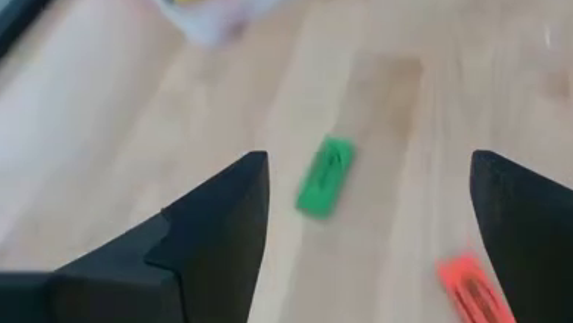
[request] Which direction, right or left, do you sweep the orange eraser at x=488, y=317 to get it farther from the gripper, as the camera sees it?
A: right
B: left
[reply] A: right
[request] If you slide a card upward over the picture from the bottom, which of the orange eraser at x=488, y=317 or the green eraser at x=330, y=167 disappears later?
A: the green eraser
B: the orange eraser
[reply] A: the green eraser
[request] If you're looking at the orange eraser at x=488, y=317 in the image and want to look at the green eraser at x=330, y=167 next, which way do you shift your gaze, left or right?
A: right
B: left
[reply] B: left
